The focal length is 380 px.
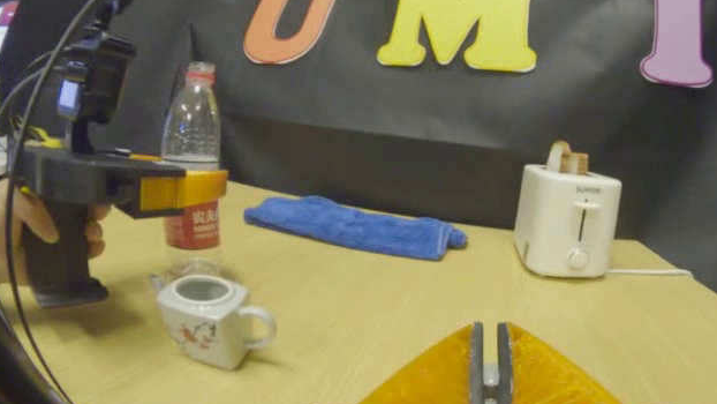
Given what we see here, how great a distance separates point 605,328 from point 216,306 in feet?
1.20

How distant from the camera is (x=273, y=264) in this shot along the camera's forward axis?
1.587ft

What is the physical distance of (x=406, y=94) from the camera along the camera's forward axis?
29.92 inches

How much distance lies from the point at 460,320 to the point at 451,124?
19.29 inches

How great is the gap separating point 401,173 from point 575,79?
0.42 meters

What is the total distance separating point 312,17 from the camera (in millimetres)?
873

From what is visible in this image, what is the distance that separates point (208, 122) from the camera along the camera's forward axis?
1.117 ft

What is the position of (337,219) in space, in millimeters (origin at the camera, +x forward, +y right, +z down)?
(640, -38, 35)

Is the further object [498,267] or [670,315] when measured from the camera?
[498,267]

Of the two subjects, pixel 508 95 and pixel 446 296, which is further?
pixel 508 95

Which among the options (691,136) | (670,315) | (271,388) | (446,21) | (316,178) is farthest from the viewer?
(316,178)

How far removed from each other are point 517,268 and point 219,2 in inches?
48.35

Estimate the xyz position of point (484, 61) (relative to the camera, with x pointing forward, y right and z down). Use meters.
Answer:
(0.667, 0.241, -0.323)

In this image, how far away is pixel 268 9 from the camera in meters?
0.94

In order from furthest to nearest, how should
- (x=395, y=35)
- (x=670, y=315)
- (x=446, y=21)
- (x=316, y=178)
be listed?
(x=316, y=178) > (x=395, y=35) > (x=446, y=21) > (x=670, y=315)

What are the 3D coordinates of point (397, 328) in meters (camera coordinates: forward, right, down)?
(0.342, 0.029, 0.138)

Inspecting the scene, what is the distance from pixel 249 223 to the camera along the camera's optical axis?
2.117 feet

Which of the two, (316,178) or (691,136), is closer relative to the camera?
(691,136)

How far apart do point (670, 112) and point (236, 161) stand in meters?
1.06

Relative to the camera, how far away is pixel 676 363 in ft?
0.70

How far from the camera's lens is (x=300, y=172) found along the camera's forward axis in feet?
2.98

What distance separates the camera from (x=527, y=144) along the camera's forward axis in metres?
0.65

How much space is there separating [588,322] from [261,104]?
0.90 meters
